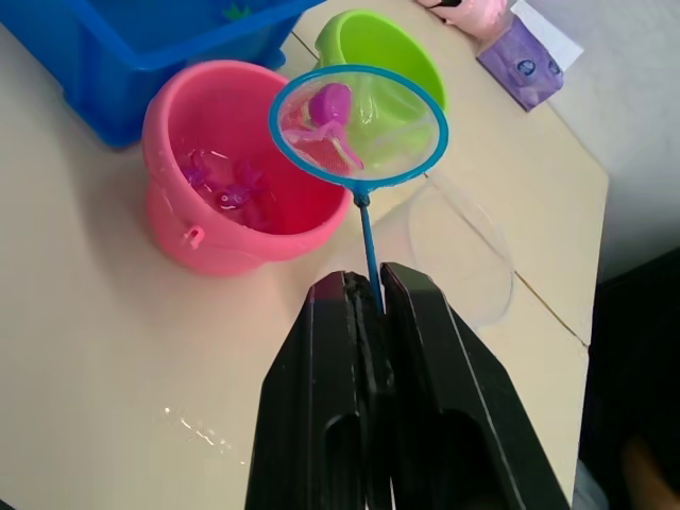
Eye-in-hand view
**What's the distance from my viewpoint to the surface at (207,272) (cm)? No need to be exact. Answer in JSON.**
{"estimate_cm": 26}

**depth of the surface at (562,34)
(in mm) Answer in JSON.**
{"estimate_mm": 635}

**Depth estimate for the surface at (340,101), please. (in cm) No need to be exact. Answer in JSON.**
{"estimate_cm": 18}

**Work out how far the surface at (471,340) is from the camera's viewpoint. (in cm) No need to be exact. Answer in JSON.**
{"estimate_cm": 7}

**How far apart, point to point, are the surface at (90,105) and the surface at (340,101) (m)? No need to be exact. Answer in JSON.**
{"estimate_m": 0.16}

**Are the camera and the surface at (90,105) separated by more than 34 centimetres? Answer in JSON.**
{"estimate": false}

